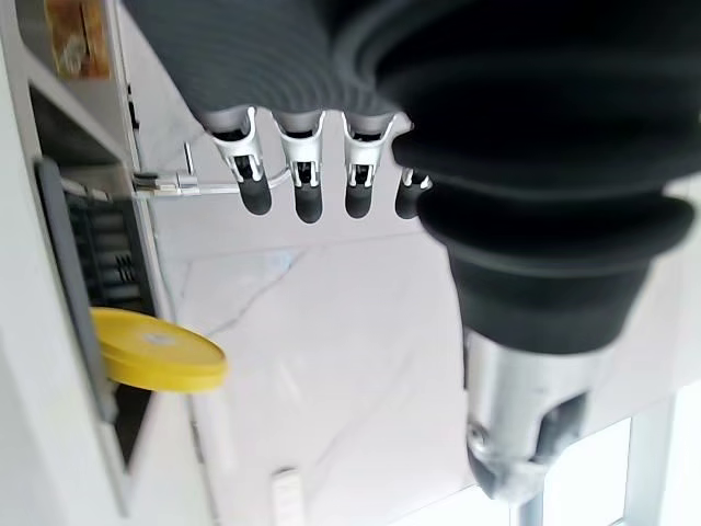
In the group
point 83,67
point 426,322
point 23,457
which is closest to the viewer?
point 23,457

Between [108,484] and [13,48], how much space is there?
0.35 meters

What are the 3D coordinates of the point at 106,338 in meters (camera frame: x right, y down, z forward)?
(-0.266, 0.061, 0.369)

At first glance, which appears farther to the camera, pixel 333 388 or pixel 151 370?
pixel 333 388

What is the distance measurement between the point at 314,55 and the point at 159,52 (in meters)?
0.03

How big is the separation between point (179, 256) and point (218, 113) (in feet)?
2.36

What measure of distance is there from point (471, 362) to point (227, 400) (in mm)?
841

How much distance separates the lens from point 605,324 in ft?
0.22

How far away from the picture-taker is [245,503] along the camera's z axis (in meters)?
0.86

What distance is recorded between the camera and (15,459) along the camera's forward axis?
0.20m

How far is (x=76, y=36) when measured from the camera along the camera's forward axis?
0.53m

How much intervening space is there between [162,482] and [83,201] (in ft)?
1.40

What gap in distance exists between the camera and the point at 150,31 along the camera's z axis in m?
0.06

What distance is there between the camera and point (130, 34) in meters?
0.64

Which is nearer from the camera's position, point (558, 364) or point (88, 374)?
point (558, 364)

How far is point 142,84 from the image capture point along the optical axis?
66.0 cm

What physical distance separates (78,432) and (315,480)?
2.623ft

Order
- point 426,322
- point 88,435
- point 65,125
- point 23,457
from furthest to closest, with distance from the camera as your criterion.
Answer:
point 426,322, point 65,125, point 88,435, point 23,457

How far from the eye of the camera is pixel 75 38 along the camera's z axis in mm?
526

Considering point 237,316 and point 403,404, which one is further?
point 403,404

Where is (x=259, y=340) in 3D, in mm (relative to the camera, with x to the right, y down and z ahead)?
(-231, 140, 818)

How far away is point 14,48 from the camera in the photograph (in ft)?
0.75

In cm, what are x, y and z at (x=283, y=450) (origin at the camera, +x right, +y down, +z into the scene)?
(-18.7, 43.5, 88.4)
